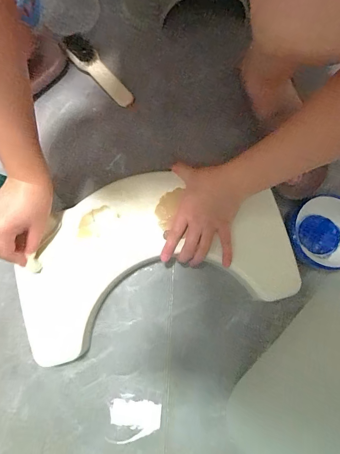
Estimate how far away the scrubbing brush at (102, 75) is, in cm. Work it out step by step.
Opposite edges: (67, 36), (126, 107)
Physical size across the line of sight ≈ 16.9 cm
Size in the image = sqrt((126 - 67)^2 + (107 - 36)^2) = 92 px
Focal length ≈ 300 px
Depth = focal length * physical size / size in the image = 300 * 16.9 / 92 = 55.1 cm
